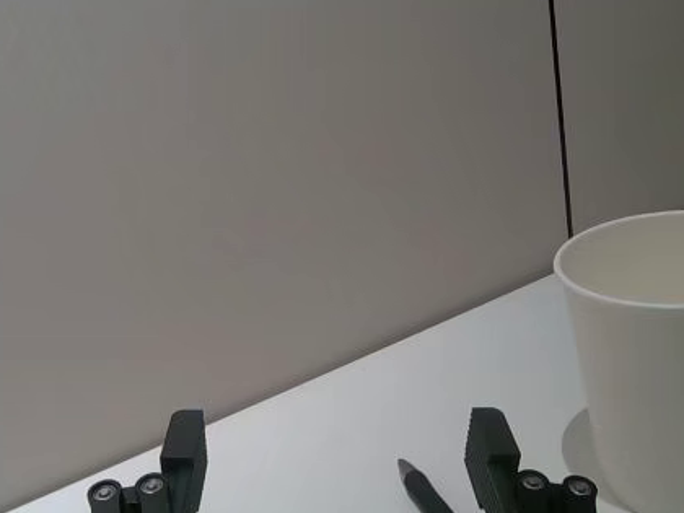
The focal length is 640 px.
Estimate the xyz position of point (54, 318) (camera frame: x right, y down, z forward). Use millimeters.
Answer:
(-164, 35, 356)

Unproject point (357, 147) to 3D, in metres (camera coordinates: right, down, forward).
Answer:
(0.009, -0.068, 0.410)

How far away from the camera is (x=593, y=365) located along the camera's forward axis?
244 mm

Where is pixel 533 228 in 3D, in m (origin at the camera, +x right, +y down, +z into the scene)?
(0.144, -0.020, 0.491)

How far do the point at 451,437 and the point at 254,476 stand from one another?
0.365 ft

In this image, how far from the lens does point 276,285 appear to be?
41.1 centimetres

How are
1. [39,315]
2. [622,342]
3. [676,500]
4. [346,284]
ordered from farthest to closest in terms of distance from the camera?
[346,284] > [39,315] > [676,500] > [622,342]

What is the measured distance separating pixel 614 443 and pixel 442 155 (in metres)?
0.235

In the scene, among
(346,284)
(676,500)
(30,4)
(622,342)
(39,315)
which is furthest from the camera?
(346,284)

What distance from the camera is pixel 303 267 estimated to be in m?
0.416

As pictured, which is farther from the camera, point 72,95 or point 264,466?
point 264,466

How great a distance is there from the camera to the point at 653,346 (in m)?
0.224

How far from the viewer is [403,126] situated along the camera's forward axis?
42.1 centimetres

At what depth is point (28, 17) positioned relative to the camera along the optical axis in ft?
1.034

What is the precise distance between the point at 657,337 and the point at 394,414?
0.603ft

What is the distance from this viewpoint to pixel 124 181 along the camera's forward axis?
35.4cm

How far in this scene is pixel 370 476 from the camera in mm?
331

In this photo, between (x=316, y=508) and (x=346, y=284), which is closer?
(x=316, y=508)

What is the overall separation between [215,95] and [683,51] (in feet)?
1.195

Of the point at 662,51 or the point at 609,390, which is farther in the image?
the point at 662,51

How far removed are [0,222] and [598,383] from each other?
0.981ft

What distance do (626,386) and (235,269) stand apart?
237mm

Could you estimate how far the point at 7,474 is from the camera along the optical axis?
367 mm
